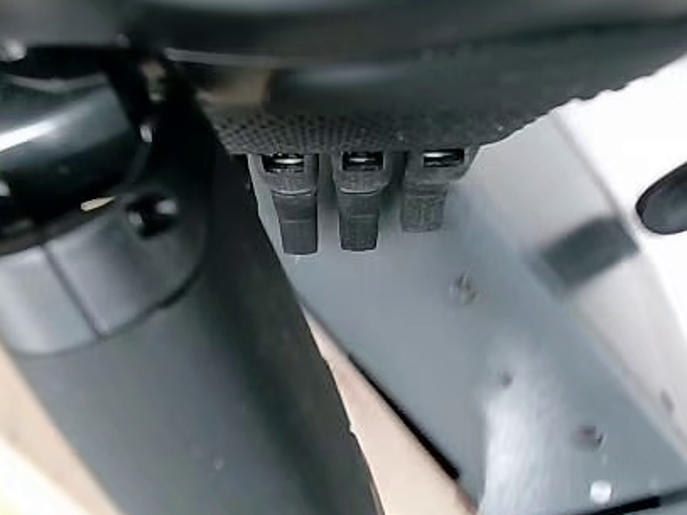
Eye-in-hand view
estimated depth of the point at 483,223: 199 mm
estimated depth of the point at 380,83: 65 mm
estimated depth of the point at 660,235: 625 mm
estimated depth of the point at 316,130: 79 mm
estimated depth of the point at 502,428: 235 mm
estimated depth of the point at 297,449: 81 mm
